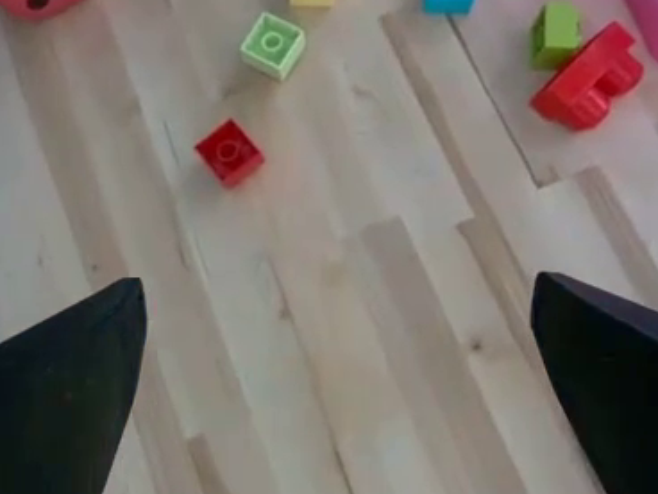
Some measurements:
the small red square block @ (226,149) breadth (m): 0.032
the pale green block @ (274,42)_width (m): 0.038
